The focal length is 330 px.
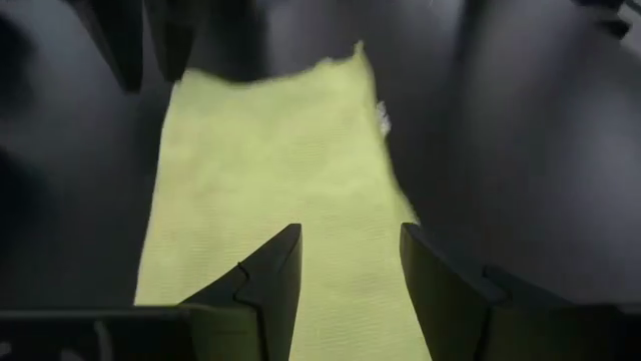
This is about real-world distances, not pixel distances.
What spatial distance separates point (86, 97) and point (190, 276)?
0.661 feet

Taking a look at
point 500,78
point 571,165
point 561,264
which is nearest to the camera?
point 561,264

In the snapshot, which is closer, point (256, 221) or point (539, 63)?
point (256, 221)

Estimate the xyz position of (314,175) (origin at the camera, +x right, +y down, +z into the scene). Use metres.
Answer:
(-0.005, -0.005, 0.210)

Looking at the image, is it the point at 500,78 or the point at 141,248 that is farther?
the point at 500,78

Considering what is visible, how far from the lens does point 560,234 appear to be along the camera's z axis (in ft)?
0.59

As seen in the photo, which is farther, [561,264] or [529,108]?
[529,108]

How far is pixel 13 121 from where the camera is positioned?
25.6 centimetres

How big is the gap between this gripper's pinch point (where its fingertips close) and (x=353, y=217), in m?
0.08

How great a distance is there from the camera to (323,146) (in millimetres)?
225

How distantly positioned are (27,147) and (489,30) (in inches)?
15.86

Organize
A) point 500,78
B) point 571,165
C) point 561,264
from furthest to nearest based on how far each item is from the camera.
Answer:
point 500,78, point 571,165, point 561,264

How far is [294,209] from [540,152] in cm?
16.8

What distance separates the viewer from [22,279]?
6.99 inches

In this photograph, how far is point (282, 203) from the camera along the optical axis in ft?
0.65

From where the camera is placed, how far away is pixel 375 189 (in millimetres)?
203

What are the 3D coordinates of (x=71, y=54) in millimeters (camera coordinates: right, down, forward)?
(-244, -126, 311)

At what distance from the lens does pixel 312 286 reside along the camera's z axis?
0.17 meters

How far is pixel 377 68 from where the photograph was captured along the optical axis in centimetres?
27.8

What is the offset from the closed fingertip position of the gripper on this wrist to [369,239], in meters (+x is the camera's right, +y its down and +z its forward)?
(0.016, 0.012, 0.073)

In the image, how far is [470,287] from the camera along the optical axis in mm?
65

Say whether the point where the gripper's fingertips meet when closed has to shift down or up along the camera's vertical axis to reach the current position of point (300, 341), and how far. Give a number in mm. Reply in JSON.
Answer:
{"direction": "down", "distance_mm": 56}

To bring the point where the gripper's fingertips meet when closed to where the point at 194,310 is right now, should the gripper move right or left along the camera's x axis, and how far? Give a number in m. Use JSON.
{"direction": "left", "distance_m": 0.024}

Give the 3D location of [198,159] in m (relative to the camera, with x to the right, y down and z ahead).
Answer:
(-0.085, -0.016, 0.222)

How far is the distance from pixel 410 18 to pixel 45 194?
34.1cm
